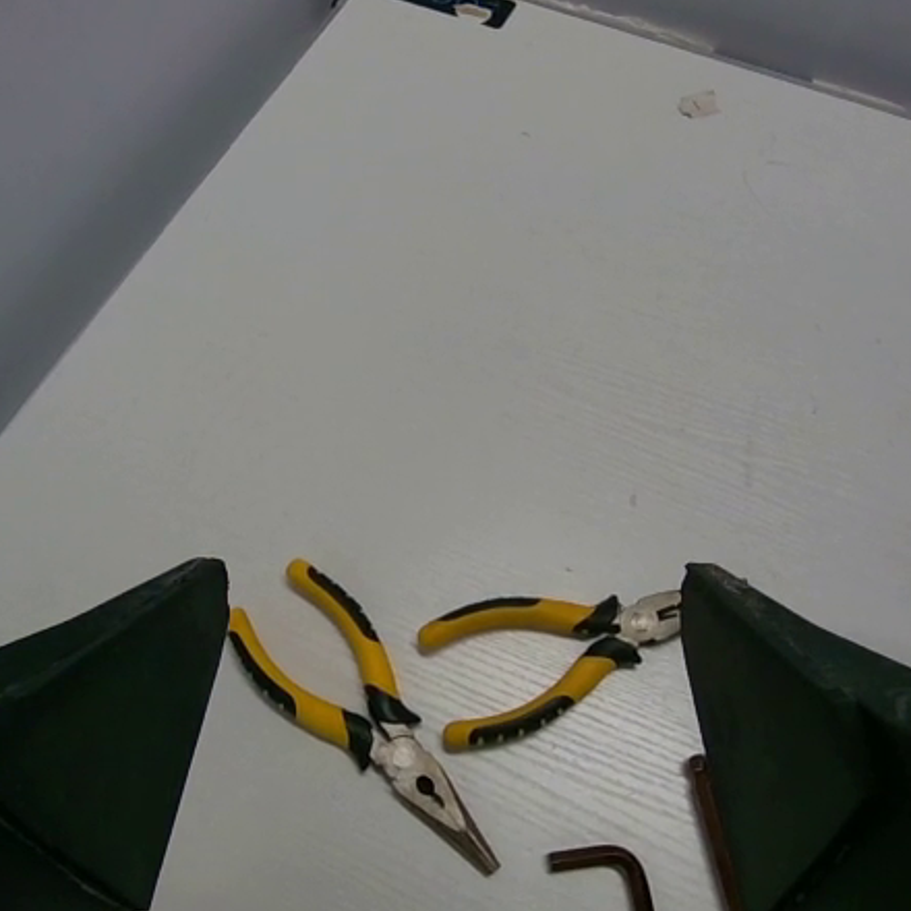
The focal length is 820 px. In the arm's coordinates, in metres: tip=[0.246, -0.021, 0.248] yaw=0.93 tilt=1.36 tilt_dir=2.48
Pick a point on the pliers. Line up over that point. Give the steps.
Pliers: pixel (381, 740)
Where the gripper would land: (432, 764)
Offset right in the picture ~ -0.023 m
Offset up in the picture ~ 0.010 m
Picture right, in the arm's axes = (cos(yaw), sin(yaw)) = (cos(0.93), sin(0.93)) = (0.598, 0.802)
Picture up, in the arm's axes = (-sin(yaw), cos(yaw)) = (-0.802, 0.598)
Move = offset right * picture right + offset up * picture up = -0.023 * (0.598, 0.802) + 0.010 * (-0.802, 0.598) = (-0.022, -0.012) m
New position = tip + move = (0.246, -0.021) + (-0.022, -0.012) = (0.224, -0.033) m
Distance to move = sqrt((-0.022)**2 + (-0.012)**2) = 0.025 m
Lined up before the move (within 0.02 m)? 0.025 >= 0.02, so no
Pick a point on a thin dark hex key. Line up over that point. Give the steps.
Thin dark hex key: pixel (580, 858)
Where the gripper would land: (432, 764)
Offset right in the picture ~ 0.065 m
Offset up in the picture ~ -0.037 m
Picture right, in the arm's axes = (cos(yaw), sin(yaw)) = (cos(0.93), sin(0.93)) = (0.598, 0.802)
Picture up, in the arm's axes = (-sin(yaw), cos(yaw)) = (-0.802, 0.598)
Move = offset right * picture right + offset up * picture up = 0.065 * (0.598, 0.802) + (-0.037) * (-0.802, 0.598) = (0.069, 0.030) m
New position = tip + move = (0.246, -0.021) + (0.069, 0.030) = (0.315, 0.009) m
Distance to move = sqrt(0.069**2 + 0.030**2) = 0.075 m
Lined up before the move (within 0.02 m)? 0.075 >= 0.02, so no
